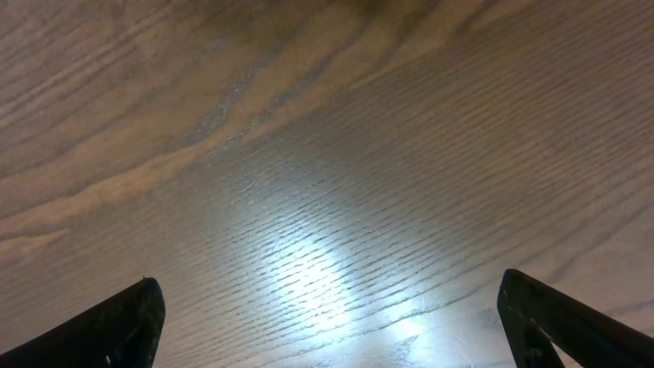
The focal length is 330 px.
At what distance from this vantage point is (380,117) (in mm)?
204

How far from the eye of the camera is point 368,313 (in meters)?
0.240

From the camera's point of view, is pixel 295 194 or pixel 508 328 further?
pixel 295 194

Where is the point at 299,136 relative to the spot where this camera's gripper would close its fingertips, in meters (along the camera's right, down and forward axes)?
(-0.015, -0.064, 0.115)

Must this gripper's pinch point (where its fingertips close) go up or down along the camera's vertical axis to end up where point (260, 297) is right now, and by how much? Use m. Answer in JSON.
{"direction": "down", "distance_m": 0.049}

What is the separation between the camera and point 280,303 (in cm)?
24.0

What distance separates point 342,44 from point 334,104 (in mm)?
35

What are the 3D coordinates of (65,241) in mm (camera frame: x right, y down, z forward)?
(-184, 42, 234)

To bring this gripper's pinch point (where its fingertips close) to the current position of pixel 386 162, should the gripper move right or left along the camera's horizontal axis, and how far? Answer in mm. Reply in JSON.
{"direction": "right", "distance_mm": 40}

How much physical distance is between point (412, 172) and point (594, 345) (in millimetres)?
155

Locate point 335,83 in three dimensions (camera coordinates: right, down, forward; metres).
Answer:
(0.007, -0.060, 0.200)

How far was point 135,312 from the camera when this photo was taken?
3.27 inches

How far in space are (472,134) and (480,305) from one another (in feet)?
0.404

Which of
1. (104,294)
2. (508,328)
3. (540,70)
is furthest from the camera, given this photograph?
(104,294)

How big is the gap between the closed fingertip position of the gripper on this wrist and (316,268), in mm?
140

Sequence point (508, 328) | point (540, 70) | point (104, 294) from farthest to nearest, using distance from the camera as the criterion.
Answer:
point (104, 294) → point (540, 70) → point (508, 328)

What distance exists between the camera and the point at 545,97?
198 millimetres

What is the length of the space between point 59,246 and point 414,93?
26.6cm

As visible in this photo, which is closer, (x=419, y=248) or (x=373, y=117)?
(x=373, y=117)

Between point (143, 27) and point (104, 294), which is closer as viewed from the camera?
point (143, 27)

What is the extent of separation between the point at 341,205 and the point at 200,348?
15.8cm

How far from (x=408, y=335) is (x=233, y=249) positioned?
0.468ft

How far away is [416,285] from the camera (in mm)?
233

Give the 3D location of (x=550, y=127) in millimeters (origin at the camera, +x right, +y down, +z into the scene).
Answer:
(139, -34, 202)

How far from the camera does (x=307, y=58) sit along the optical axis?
0.197 metres

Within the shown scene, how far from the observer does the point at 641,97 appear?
0.644 feet

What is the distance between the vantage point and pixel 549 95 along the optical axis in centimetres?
19.8
